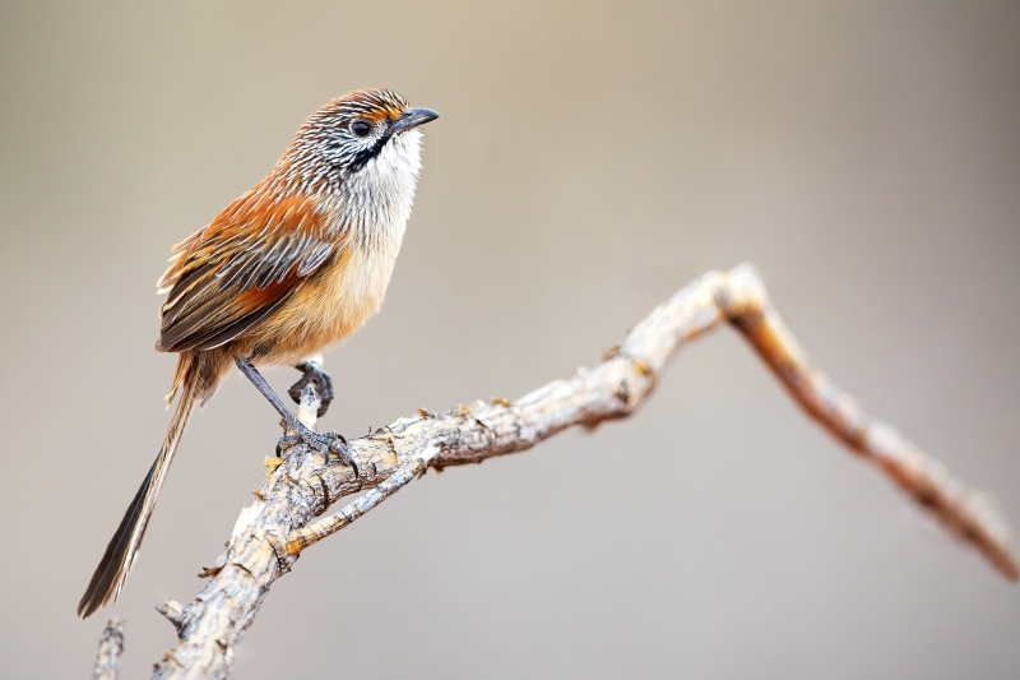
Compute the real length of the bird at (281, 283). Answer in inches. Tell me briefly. Looks like 6.5 inches.
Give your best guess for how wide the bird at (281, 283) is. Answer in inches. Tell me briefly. Best guess: 2.0 inches.
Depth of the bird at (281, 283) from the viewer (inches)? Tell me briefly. 12.1 inches.
